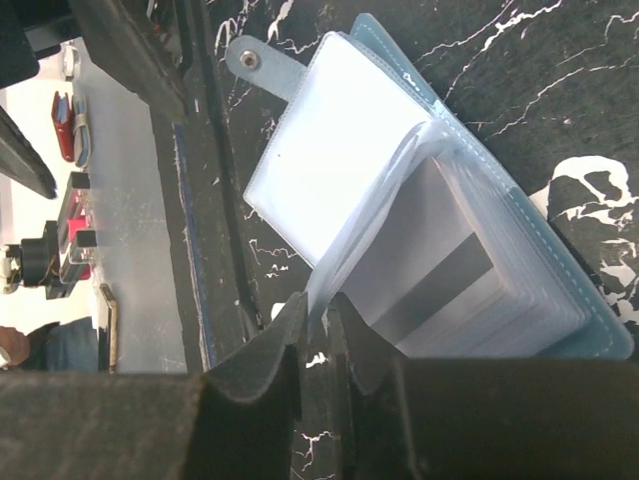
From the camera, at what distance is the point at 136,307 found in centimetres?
53.5

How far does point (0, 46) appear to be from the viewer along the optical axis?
0.571ft

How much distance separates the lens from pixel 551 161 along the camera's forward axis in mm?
132

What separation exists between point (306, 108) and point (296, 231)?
5.5 centimetres

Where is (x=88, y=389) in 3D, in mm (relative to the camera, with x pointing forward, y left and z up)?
(33, 18, -11)

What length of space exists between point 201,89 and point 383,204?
0.268m

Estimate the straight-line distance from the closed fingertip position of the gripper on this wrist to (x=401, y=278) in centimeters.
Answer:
3.0

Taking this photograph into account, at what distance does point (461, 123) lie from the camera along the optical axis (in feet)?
0.505

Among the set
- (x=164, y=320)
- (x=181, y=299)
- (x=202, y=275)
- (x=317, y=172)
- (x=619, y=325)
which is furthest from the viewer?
(x=164, y=320)

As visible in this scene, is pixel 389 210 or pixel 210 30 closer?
pixel 389 210

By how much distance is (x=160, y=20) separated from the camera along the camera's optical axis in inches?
16.04

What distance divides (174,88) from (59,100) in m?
0.715

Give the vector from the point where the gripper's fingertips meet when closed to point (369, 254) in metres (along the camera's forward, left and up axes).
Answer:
(0.015, -0.020, 0.015)

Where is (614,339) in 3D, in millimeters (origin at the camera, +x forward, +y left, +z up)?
(118, -82, -28)

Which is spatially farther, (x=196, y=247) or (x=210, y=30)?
(x=196, y=247)

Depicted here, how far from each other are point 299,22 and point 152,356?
397mm

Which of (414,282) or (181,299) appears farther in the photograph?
(181,299)

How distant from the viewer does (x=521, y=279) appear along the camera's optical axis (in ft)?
0.396

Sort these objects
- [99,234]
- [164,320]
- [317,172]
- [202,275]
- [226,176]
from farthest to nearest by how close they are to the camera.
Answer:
1. [99,234]
2. [164,320]
3. [202,275]
4. [226,176]
5. [317,172]

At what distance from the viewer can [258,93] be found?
10.83 inches

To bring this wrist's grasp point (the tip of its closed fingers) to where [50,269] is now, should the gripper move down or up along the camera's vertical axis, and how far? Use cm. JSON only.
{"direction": "down", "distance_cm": 4.4}

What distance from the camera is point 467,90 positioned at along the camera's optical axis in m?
0.155

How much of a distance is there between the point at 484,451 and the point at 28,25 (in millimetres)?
225

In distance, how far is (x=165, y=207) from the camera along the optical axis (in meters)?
0.428

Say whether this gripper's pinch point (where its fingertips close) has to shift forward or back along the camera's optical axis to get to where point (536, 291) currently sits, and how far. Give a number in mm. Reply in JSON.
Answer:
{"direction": "back", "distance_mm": 29}

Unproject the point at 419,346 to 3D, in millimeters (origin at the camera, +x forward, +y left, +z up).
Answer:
(145, -34, -36)

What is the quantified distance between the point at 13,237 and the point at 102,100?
1.711 m
